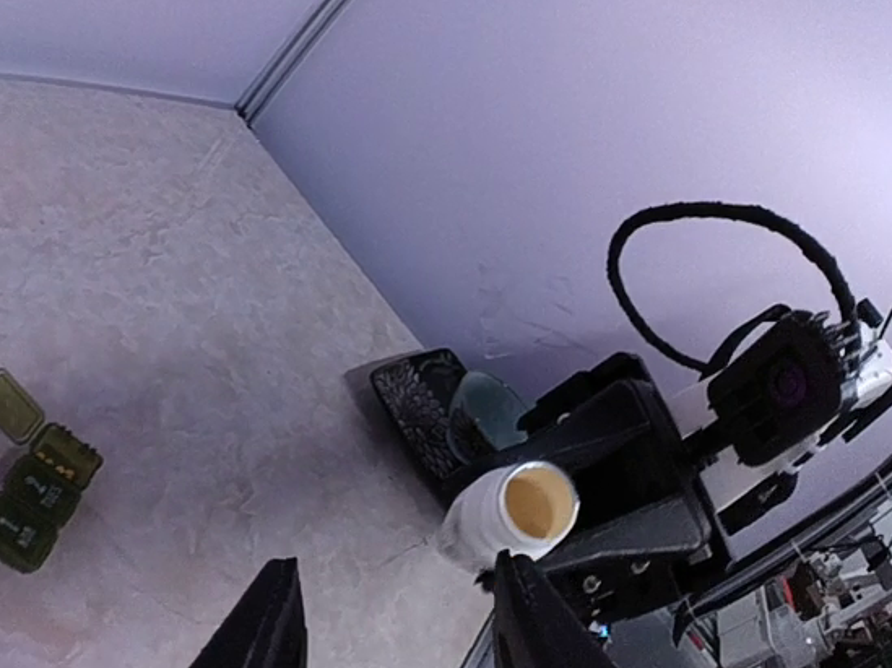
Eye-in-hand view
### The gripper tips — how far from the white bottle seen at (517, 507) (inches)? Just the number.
1.9

